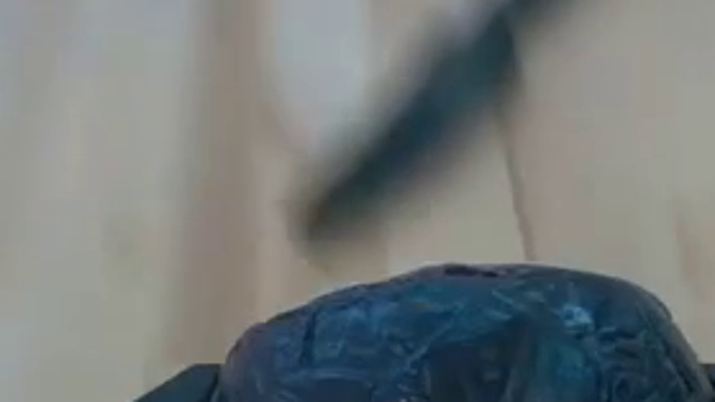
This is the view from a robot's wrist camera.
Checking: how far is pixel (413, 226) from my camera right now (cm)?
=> 26.7cm
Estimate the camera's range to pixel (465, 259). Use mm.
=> 253mm
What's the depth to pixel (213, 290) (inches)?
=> 11.1in
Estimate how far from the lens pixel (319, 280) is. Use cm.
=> 26.8cm
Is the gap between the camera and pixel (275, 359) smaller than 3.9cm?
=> No
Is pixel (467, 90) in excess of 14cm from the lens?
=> Yes
